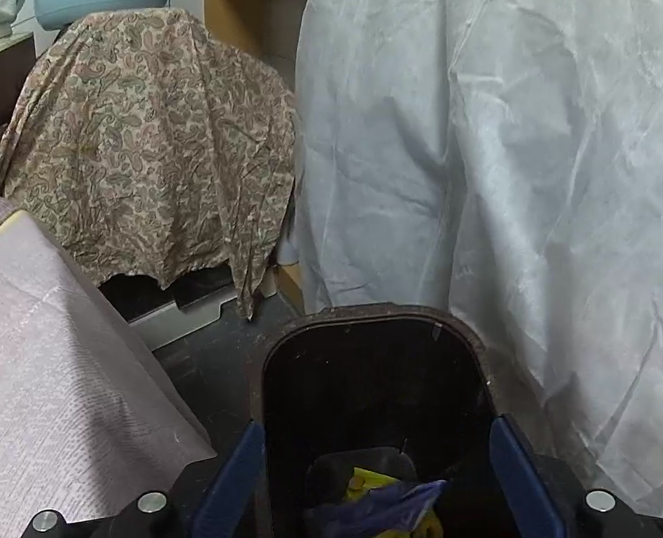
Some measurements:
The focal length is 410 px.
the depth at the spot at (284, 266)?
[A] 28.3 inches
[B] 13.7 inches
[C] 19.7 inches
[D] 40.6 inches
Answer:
[D]
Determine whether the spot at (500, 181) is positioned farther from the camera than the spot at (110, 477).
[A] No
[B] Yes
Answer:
[B]
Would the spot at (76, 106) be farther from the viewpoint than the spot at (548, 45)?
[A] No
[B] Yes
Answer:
[B]
